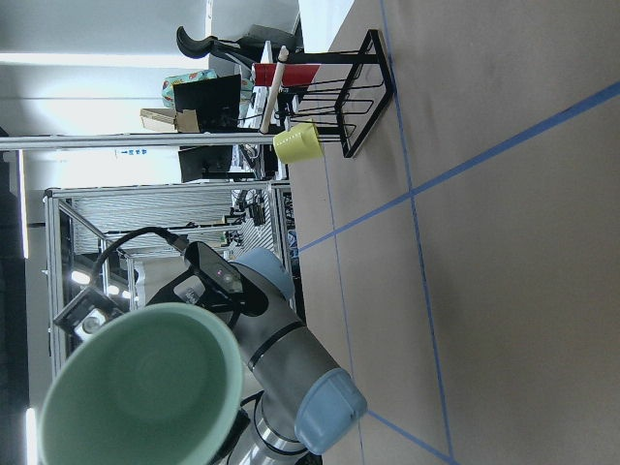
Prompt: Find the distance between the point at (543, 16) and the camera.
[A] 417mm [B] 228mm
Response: A

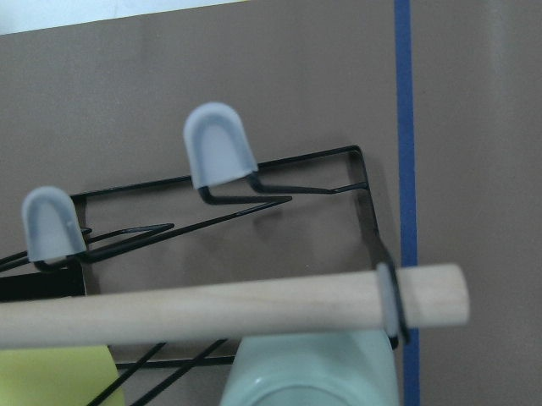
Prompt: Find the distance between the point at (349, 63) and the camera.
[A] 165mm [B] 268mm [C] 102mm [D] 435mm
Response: B

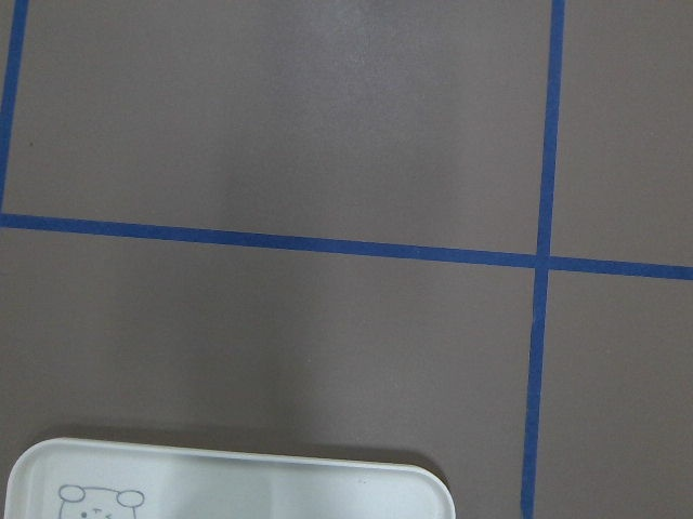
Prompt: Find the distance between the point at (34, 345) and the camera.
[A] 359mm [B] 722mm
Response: A

